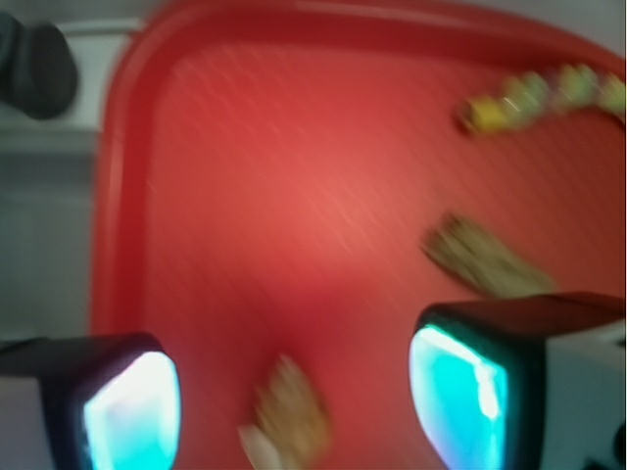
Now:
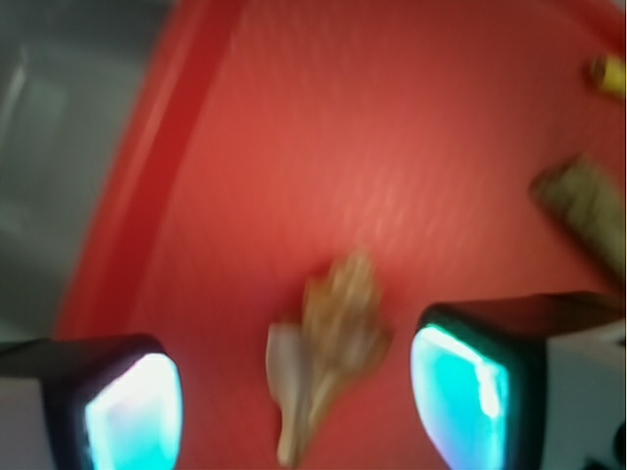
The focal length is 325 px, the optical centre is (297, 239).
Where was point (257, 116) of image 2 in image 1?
[175, 250]
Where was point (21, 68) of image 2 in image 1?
out of view
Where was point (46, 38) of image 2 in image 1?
out of view
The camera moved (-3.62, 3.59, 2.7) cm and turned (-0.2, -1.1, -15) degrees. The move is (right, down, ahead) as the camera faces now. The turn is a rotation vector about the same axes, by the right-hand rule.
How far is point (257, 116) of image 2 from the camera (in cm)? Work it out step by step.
Match in image 1: (175, 250)
Lens distortion: small
Corrected for the turn = (175, 250) rotated by (0.2, 1.1, 15) degrees = (183, 218)
Disparity in y = 218 − 116 = 102 px
Pixels from centre = 218 − 239 = -21 px
Depth = (focal length × move down − pixels from centre × move ahead) ÷ disparity = (325 × 3.59 − (-21) × 2.7) ÷ 102 = (1166.75 − (-56.7)) ÷ 102 = 1223.45 ÷ 102 = 12.0 cm
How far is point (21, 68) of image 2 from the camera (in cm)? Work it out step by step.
Match in image 1: out of view, so can't triangulate
Depth ≈ 12.5 cm
